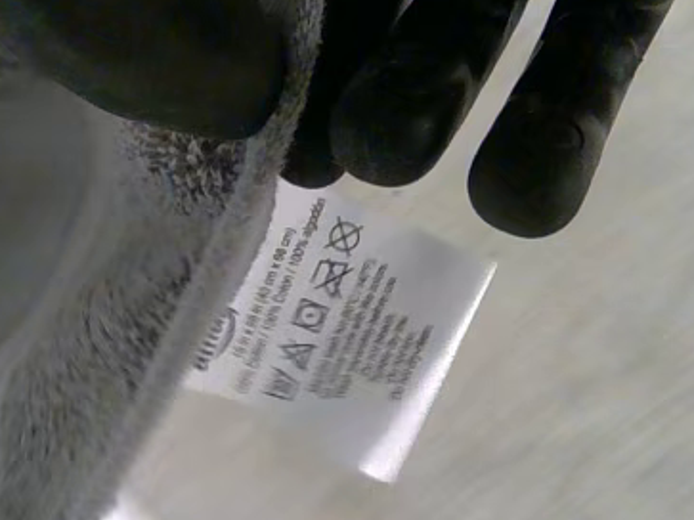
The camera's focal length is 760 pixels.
### how far the white care label at 345,333 from pixel 457,238
Give it in mm. Leave out the unit.
119

### 500 mm: is pixel 543,253 farther than that from the camera?
Yes

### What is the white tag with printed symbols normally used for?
It tells people how to wash and care for the item.

### Let me check the distance from pixel 148,499 to pixel 347,478. Give it in mm. Leave out the unit.
176

### Depth of the white care label at 345,333 from the viewer? Give it in mm. Leave out the unit.
622

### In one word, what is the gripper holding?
Towel

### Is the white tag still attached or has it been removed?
Still attached

